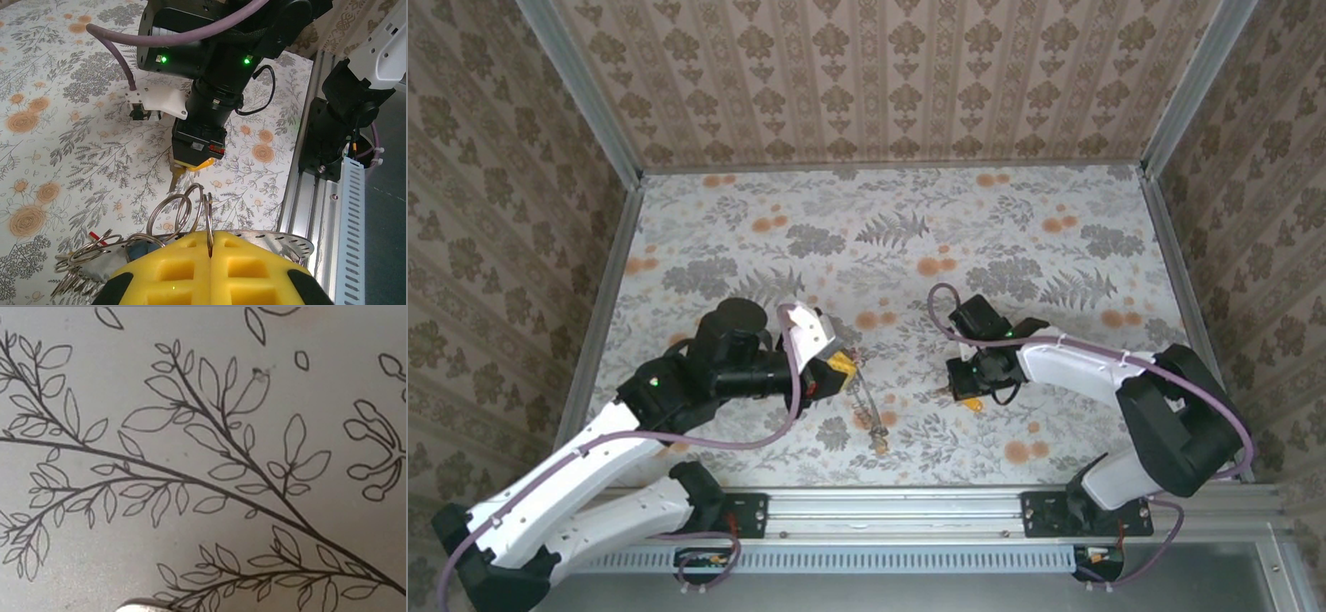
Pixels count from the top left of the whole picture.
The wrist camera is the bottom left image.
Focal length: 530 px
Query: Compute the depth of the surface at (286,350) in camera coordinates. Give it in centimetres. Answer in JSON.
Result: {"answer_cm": 8.5}
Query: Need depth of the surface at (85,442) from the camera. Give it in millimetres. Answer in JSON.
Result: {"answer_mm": 93}
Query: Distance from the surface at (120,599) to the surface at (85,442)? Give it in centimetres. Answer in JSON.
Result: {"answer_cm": 3.0}
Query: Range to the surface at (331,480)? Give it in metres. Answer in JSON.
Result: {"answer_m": 0.087}
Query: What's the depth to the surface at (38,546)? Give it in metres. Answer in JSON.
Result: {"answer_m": 0.097}
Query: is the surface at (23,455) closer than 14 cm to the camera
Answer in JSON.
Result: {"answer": true}
